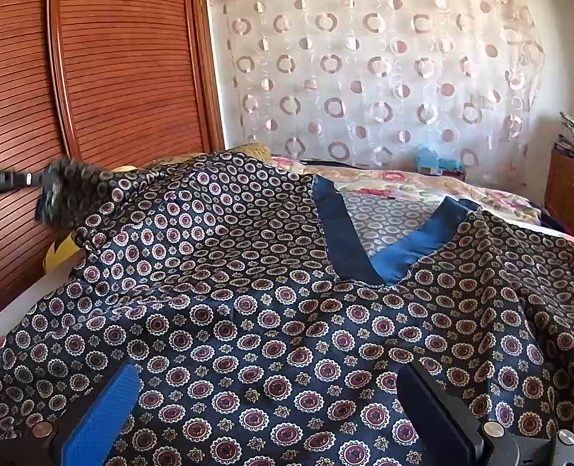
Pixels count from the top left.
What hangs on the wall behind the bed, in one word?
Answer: Curtain
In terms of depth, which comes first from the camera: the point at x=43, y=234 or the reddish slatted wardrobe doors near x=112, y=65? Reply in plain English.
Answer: Between the point at x=43, y=234 and the reddish slatted wardrobe doors near x=112, y=65, the one more in the foreground is the point at x=43, y=234.
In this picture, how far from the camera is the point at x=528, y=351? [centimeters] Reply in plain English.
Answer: The depth at the point at x=528, y=351 is 15.8 cm.
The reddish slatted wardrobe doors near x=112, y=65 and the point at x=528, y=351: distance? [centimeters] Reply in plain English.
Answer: The reddish slatted wardrobe doors near x=112, y=65 and the point at x=528, y=351 sit about 122.6 cm from each other.
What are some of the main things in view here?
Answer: Patterned garment, bed, slatted doors, sheer curtain
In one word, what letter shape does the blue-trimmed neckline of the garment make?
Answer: V
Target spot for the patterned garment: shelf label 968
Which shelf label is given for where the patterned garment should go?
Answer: The garment should go to shelf label 968.
